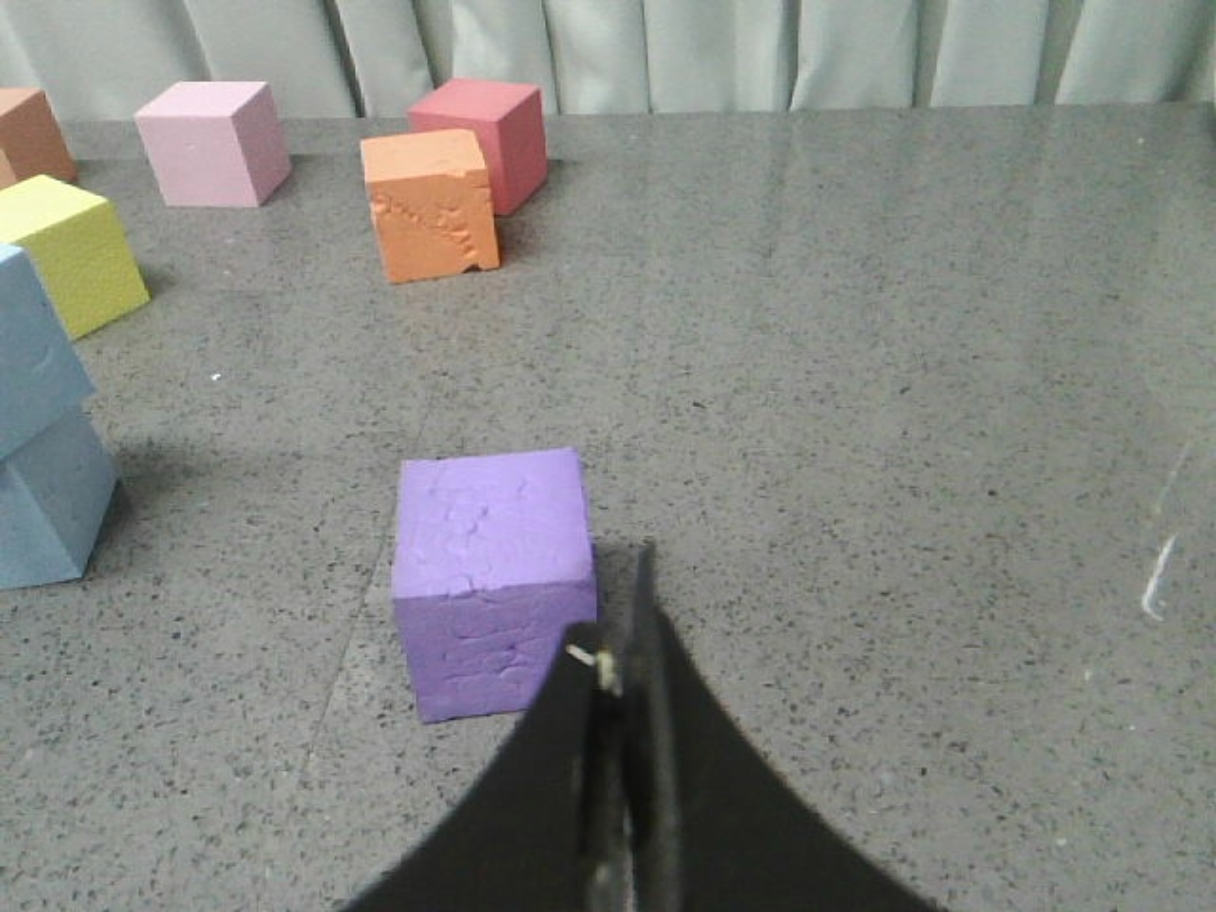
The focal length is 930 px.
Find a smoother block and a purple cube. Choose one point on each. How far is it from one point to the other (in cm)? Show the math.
Smoother block: at (69, 228), depth ≈ 46.5 cm
Purple cube: at (491, 569), depth ≈ 27.2 cm
Gap across the image ≈ 26.9 cm
Depth gap = 46.5 - 27.2 = 19.3 cm
Distance = sqrt(gap across the image^2 + depth gap^2) = sqrt(26.9^2 + 19.3^2) = 33.1 cm
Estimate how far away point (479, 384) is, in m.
0.443
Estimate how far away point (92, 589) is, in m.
0.352
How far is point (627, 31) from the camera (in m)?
0.671
